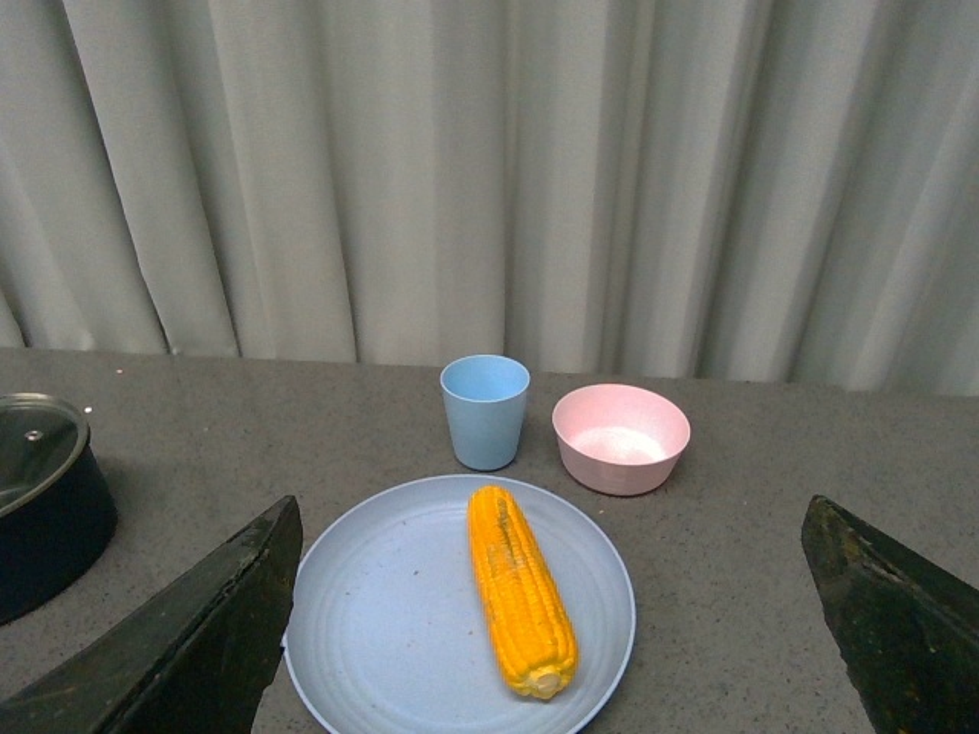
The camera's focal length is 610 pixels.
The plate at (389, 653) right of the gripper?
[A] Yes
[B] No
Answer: B
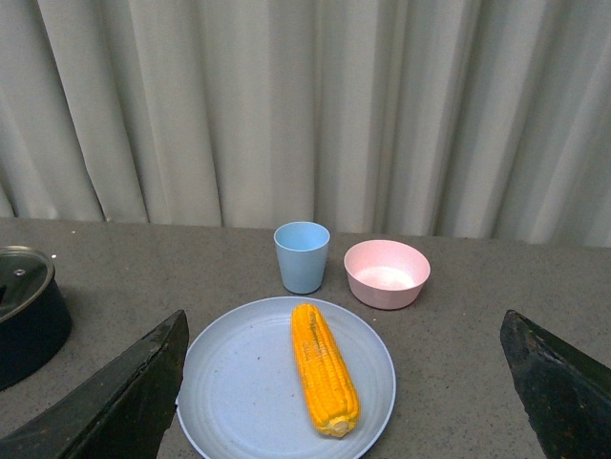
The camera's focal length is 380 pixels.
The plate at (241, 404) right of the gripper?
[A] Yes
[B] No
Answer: B
